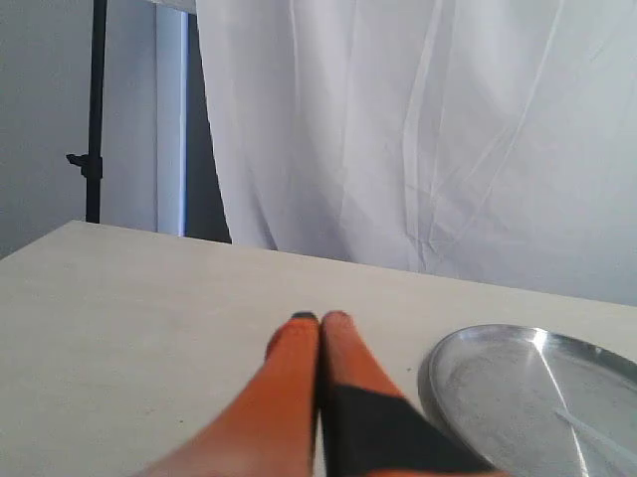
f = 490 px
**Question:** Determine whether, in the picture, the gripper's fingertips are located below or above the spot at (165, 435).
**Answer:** above

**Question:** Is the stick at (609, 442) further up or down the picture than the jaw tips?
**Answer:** down

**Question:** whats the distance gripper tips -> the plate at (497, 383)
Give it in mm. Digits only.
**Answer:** 382

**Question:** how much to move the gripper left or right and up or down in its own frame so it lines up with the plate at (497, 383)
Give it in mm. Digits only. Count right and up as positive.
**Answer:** 161, -226

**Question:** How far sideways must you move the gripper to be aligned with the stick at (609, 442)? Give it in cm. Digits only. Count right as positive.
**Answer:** 23.1

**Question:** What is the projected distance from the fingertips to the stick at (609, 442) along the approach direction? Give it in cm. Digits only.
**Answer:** 20.4

